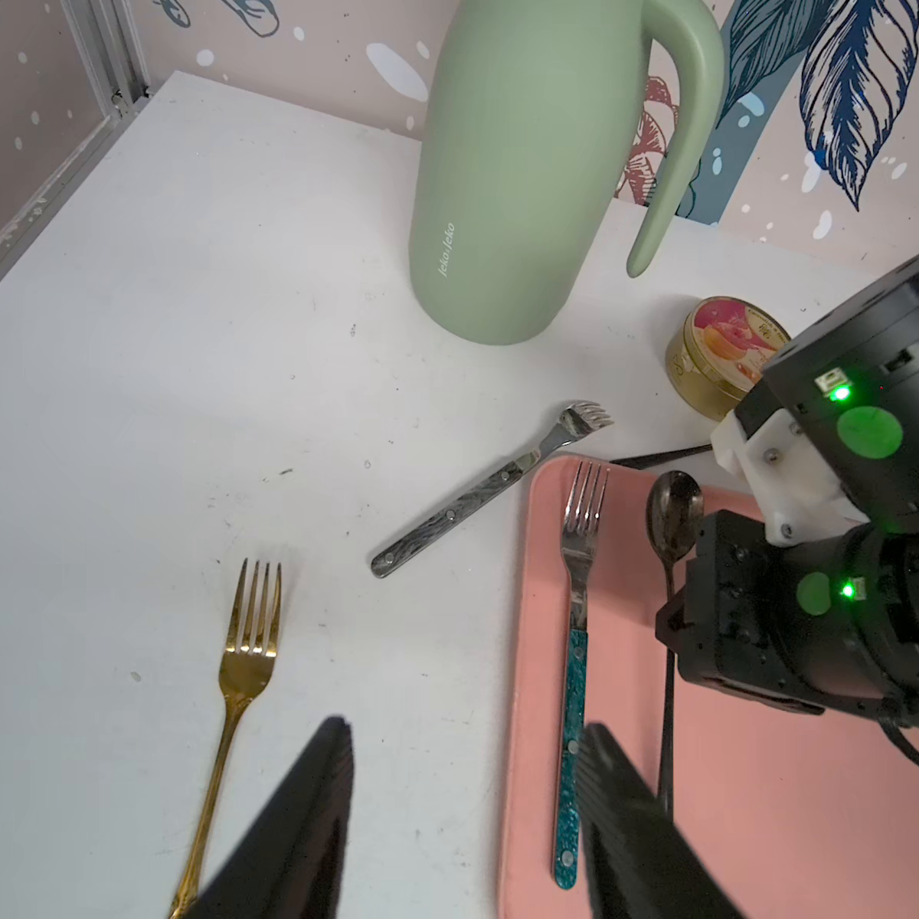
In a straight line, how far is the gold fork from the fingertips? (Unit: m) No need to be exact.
About 0.22 metres straight-line.
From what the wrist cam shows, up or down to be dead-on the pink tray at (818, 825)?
Down, toward the pink tray.
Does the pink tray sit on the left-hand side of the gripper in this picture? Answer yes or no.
no
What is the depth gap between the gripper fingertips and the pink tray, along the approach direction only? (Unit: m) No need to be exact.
About 0.11 metres along the axis.
